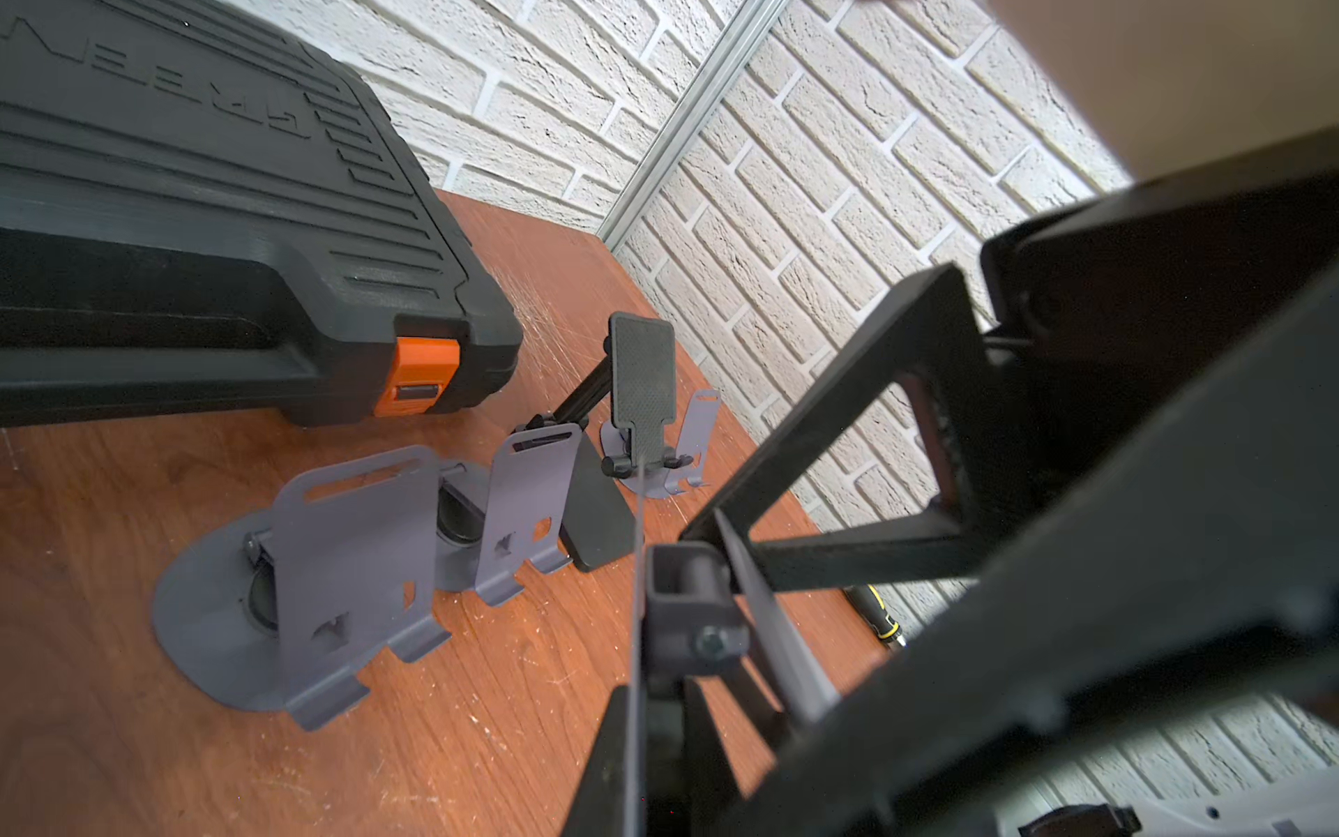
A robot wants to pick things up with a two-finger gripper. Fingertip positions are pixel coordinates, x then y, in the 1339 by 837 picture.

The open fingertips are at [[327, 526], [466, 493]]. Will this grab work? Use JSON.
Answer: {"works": false, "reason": "finger_hits_object"}

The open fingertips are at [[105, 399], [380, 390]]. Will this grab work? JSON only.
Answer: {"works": false, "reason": "misses"}

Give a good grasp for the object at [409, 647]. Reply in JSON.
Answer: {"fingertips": [[193, 542], [464, 504]]}

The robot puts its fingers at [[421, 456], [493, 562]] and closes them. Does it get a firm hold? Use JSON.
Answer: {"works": false, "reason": "slips"}

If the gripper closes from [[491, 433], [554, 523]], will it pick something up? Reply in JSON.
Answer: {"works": true}

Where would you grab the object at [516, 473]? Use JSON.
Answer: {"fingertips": [[505, 432], [566, 520]]}

